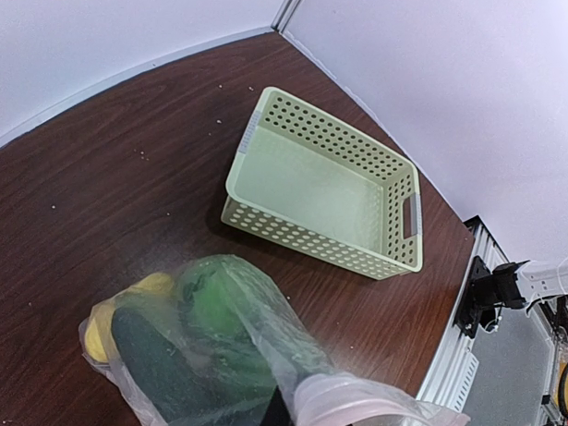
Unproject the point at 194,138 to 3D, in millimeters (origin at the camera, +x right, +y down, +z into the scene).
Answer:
(-135, -113, 447)

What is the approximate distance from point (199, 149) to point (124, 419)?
1.220 feet

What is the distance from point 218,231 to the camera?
15.79 inches

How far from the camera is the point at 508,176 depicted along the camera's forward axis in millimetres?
584

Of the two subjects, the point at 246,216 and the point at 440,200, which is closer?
the point at 246,216

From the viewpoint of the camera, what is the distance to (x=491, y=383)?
48.8 cm

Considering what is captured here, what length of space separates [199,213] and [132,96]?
0.748 ft

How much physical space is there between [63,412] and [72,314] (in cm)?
11.3

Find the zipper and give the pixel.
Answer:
(360,398)

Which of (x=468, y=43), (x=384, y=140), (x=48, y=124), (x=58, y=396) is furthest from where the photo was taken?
(x=384, y=140)

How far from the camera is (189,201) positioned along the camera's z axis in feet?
1.319

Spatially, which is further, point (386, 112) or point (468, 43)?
point (386, 112)

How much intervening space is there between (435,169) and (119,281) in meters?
0.701

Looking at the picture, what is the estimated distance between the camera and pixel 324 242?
1.274ft

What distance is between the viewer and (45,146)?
341 millimetres

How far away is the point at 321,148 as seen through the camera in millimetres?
520

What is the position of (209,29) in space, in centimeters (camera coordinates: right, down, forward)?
(-15.2, -36.9, 54.0)

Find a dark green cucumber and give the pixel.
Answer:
(162,372)

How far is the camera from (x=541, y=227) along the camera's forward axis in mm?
585
